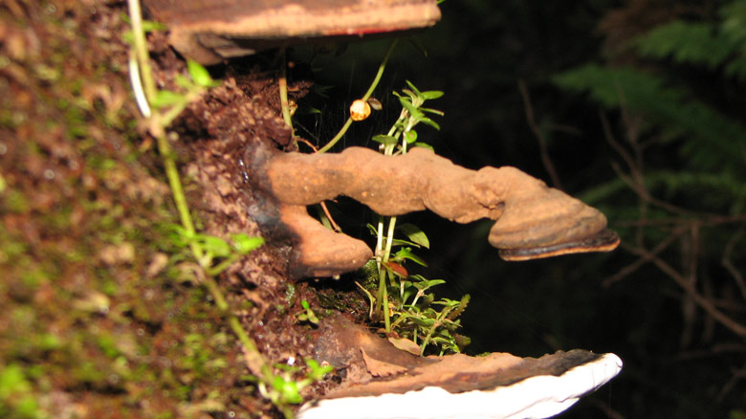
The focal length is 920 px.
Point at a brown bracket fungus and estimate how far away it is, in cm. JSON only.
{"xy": [415, 190], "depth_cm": 34.6}
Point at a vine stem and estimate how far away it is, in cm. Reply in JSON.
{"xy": [362, 99], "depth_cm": 38.5}
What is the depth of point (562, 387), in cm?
33.3
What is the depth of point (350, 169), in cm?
34.6
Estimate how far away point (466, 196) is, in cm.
34.0
